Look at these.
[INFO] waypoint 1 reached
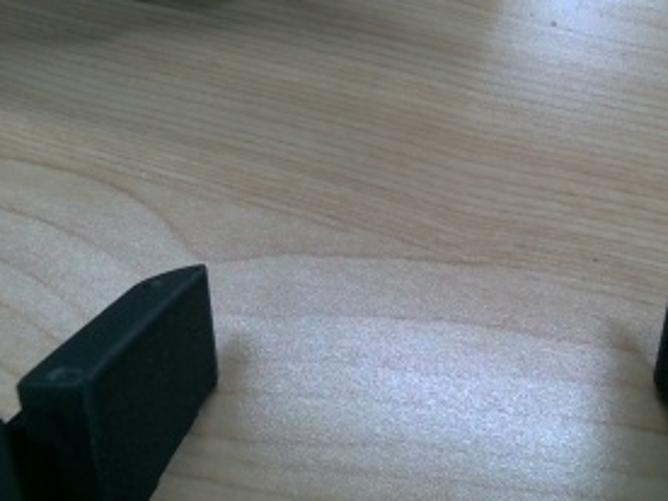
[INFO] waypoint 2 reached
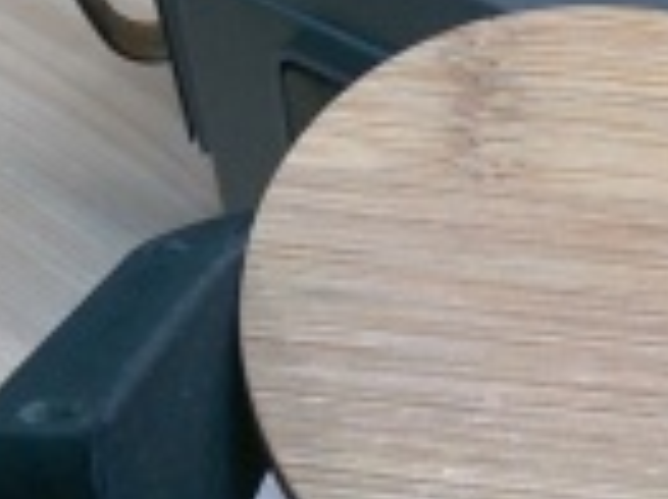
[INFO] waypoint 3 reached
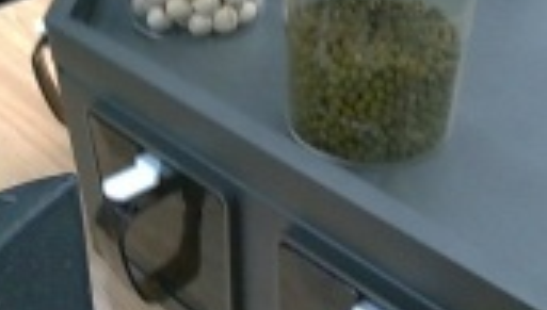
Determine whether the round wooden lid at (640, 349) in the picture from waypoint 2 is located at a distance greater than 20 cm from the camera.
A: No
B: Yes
A
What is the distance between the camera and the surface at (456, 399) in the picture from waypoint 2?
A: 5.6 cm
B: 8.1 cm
B
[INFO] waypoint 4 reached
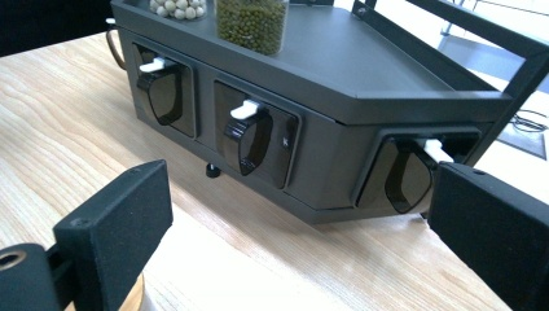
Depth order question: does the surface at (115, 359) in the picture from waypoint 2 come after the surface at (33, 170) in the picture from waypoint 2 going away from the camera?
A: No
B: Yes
A
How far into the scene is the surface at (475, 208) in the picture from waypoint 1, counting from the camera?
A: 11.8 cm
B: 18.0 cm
A
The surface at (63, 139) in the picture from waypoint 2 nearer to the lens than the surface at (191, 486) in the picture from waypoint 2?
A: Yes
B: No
B
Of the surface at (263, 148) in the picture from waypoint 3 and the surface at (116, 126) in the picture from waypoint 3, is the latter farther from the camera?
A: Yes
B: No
A
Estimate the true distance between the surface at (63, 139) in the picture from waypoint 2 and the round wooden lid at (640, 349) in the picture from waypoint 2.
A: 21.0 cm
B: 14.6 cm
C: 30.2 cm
C
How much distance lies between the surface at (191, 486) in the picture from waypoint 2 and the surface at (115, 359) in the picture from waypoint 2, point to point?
1.2 cm
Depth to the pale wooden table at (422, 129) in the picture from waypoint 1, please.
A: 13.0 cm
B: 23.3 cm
A
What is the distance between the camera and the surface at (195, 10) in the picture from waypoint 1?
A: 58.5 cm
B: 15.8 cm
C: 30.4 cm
B
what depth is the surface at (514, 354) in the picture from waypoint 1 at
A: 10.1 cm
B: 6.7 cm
A
